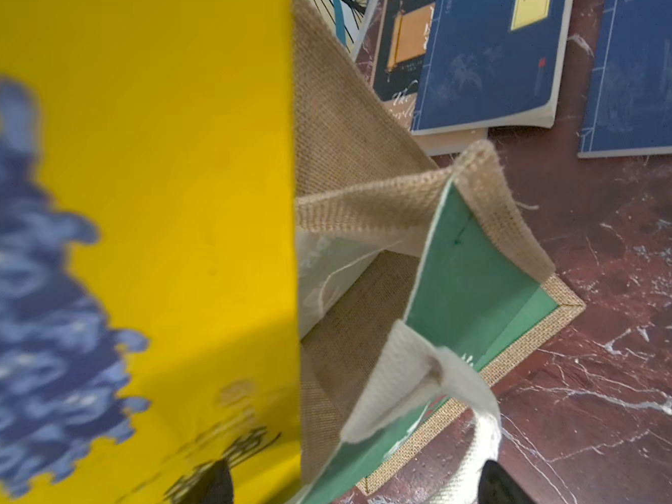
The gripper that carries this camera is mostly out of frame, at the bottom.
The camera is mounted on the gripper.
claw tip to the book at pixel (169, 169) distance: 3 inches
